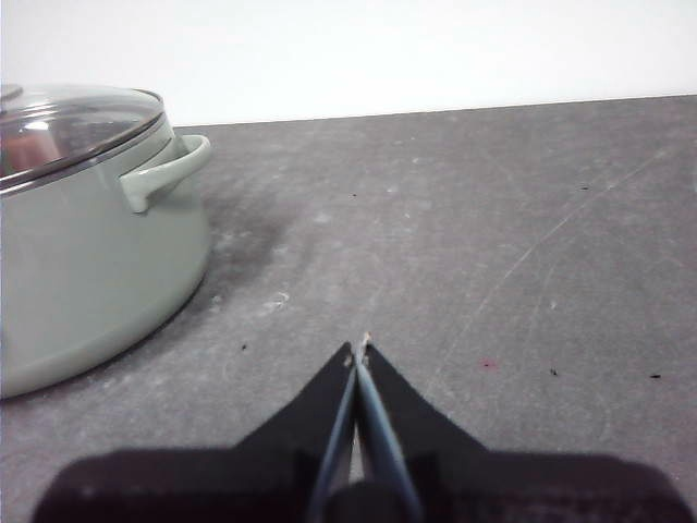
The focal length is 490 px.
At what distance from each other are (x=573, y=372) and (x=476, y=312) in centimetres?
7.4

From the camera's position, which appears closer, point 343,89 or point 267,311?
point 267,311

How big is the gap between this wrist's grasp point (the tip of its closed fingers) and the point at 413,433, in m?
0.051

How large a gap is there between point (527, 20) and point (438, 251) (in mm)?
426

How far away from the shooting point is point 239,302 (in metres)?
0.380

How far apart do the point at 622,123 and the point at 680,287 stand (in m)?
0.344

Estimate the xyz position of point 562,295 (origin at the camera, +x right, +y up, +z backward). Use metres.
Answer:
(0.142, -0.025, -0.340)

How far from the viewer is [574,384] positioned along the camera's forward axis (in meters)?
0.275

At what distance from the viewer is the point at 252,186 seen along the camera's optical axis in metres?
0.575

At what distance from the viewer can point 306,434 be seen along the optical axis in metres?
0.083

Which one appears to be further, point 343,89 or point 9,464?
point 343,89

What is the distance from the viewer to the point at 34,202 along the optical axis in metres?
0.259

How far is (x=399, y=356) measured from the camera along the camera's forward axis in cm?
30.9

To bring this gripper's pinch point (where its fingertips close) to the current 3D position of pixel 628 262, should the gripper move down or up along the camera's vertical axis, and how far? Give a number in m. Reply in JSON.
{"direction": "up", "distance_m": 0.024}

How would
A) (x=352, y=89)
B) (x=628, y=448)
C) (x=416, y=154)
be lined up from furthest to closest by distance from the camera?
1. (x=352, y=89)
2. (x=416, y=154)
3. (x=628, y=448)

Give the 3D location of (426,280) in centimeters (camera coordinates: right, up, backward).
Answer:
(5.3, -1.6, -37.5)

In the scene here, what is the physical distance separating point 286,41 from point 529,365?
622 mm

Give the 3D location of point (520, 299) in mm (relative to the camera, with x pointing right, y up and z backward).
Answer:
(114, -27, -343)

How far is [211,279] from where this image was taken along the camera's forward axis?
1.354 feet

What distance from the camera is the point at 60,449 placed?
0.912 feet

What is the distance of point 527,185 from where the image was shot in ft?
1.613

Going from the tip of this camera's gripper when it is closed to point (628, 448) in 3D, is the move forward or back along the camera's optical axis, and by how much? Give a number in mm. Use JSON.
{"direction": "forward", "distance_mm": 106}

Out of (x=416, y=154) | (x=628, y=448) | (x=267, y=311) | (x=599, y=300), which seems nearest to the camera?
(x=628, y=448)

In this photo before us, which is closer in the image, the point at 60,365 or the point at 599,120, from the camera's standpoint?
the point at 60,365

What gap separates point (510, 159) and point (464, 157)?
2.04 inches

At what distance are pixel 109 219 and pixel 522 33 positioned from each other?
595 millimetres

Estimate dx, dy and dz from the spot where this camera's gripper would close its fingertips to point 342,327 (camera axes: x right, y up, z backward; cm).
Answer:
(-1.0, -2.1, -20.6)
